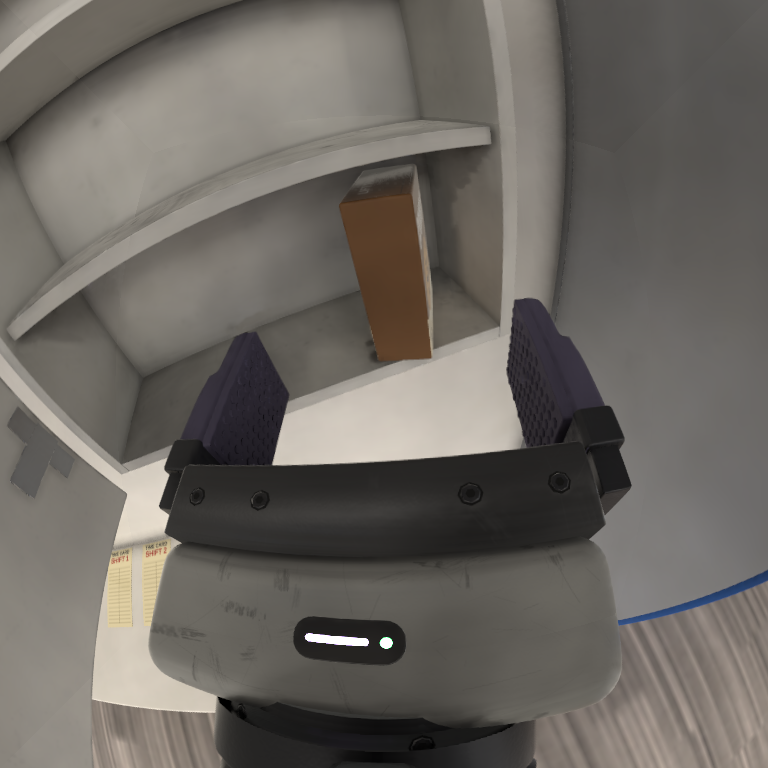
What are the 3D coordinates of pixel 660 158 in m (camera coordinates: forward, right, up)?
(0.179, 0.238, 0.194)

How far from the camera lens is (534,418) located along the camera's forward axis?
9.9 cm

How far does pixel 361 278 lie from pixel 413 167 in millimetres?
92

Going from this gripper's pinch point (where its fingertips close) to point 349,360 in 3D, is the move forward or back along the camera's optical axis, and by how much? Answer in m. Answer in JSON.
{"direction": "forward", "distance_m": 0.127}

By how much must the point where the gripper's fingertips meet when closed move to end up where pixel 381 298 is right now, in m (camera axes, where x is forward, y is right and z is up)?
(0.077, -0.003, 0.041)

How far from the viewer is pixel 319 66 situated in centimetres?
17.4

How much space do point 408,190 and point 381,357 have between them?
12.0cm

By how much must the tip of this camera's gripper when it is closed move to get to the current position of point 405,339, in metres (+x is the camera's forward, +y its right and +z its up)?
(0.100, 0.013, 0.018)

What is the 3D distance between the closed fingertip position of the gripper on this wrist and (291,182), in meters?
0.104

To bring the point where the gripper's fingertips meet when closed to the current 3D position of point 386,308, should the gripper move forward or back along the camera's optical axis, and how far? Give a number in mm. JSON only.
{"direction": "forward", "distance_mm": 83}

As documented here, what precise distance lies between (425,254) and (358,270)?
6.2cm

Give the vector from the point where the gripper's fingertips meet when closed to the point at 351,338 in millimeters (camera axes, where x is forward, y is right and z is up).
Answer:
(145, -28, 25)

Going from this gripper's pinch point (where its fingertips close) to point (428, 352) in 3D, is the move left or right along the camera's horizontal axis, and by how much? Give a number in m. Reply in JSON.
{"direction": "right", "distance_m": 0.030}

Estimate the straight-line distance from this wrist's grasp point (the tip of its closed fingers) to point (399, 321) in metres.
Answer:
0.094

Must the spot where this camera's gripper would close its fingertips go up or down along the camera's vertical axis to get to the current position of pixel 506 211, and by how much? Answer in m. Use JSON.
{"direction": "up", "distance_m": 0.096}

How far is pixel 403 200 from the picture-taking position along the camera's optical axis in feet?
0.522

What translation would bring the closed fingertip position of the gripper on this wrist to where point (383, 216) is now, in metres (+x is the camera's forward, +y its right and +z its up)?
(0.036, -0.001, 0.077)

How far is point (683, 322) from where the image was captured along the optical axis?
232 millimetres

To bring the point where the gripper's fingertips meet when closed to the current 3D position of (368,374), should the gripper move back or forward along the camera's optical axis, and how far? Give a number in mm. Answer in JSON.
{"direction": "forward", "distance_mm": 116}

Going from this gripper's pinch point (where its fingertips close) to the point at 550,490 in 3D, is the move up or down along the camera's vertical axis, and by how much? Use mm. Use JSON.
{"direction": "down", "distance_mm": 33}
